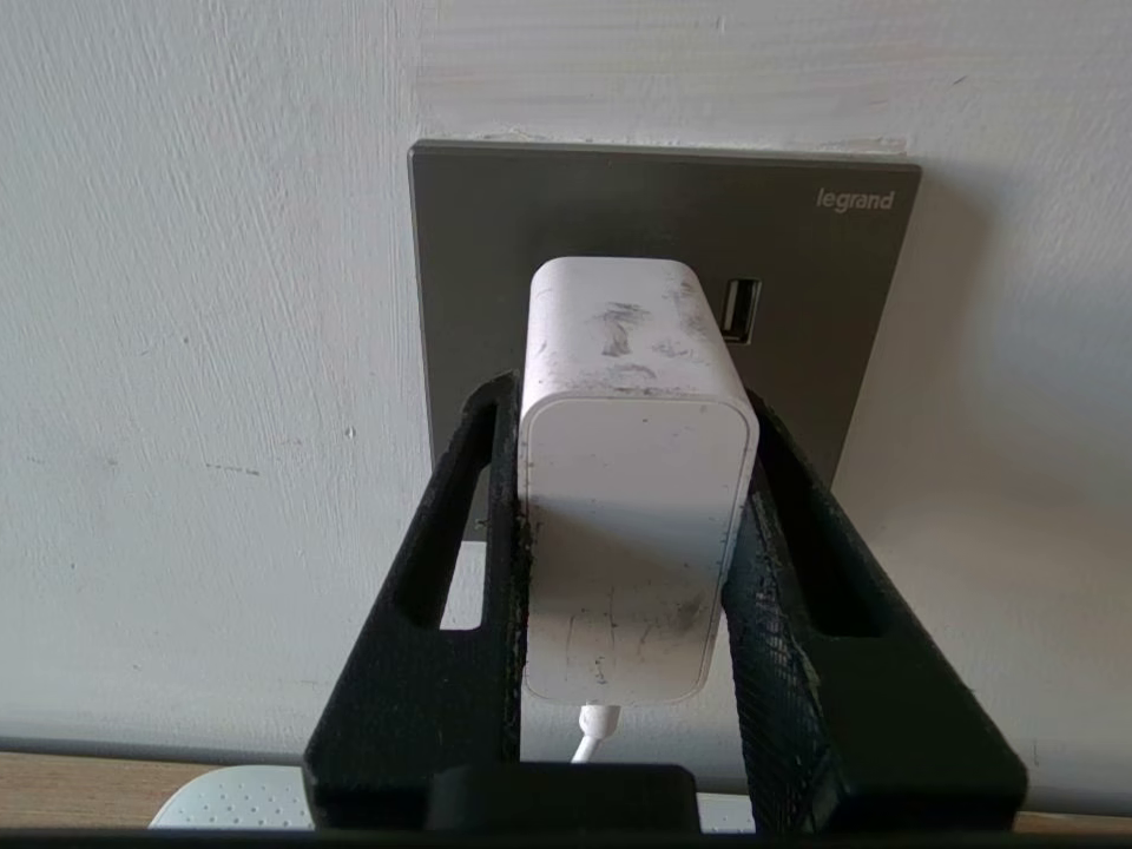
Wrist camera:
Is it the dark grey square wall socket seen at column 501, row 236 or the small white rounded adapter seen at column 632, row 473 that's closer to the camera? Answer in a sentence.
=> Out of the dark grey square wall socket seen at column 501, row 236 and the small white rounded adapter seen at column 632, row 473, closest to the camera is the small white rounded adapter.
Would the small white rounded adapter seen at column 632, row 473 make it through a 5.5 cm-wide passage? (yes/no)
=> Yes.
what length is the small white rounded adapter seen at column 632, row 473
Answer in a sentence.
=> At full length, the small white rounded adapter seen at column 632, row 473 measures close to 71 mm.
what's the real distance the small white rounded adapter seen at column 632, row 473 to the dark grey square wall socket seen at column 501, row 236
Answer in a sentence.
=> The actual distance between the small white rounded adapter seen at column 632, row 473 and the dark grey square wall socket seen at column 501, row 236 is close to 64 mm.
